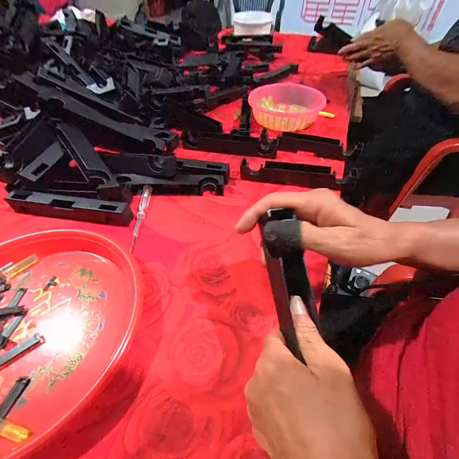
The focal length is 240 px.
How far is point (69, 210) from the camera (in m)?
0.37
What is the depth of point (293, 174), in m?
0.42
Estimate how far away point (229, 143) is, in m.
0.49
